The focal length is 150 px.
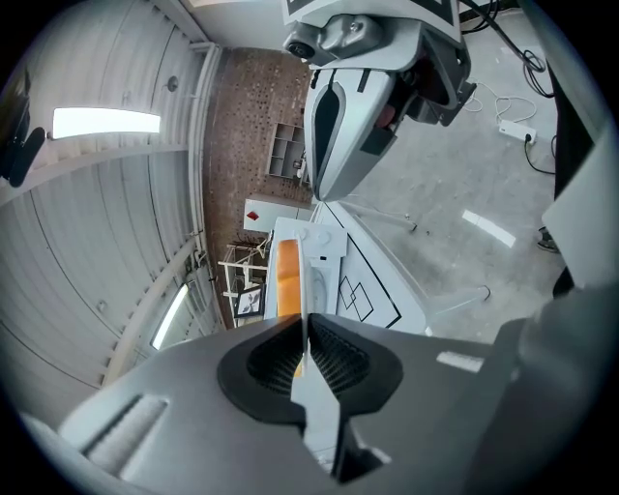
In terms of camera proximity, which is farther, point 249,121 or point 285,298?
point 249,121

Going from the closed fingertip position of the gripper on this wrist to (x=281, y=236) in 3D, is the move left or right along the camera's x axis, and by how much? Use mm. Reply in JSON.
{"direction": "left", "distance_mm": 84}

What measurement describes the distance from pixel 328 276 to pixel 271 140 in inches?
102.56

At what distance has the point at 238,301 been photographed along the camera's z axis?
527 mm

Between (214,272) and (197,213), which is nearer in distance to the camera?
(197,213)

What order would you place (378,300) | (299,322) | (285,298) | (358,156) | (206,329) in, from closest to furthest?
(358,156), (299,322), (285,298), (378,300), (206,329)

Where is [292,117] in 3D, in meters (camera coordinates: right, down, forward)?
(-0.254, -2.178, 1.977)

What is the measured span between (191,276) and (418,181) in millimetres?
3900

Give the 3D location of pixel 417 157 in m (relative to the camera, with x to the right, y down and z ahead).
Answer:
(0.930, -0.761, 0.951)

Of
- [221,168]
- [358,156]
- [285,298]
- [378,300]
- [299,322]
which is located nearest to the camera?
[358,156]

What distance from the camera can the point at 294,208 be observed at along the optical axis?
2201 millimetres

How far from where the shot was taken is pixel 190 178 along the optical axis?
1.870 meters

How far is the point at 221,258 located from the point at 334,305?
11.127ft

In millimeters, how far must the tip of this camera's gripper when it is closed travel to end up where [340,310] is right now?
432

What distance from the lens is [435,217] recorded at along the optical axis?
0.818 m

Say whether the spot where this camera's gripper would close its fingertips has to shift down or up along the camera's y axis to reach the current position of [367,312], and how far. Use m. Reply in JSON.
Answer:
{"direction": "down", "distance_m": 0.126}

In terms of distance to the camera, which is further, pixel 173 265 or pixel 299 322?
pixel 173 265

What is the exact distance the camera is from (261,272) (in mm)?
3408

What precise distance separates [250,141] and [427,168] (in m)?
2.576

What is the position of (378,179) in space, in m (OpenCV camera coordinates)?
(0.781, -0.741, 1.432)

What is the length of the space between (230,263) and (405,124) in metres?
3.208

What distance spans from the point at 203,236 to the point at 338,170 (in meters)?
3.303

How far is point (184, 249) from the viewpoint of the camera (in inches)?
92.44

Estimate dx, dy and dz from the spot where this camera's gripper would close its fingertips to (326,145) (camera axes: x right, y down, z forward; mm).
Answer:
(9, -143, 3)

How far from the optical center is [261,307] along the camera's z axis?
441mm

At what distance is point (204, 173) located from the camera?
2207 millimetres

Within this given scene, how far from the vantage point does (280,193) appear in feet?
8.604
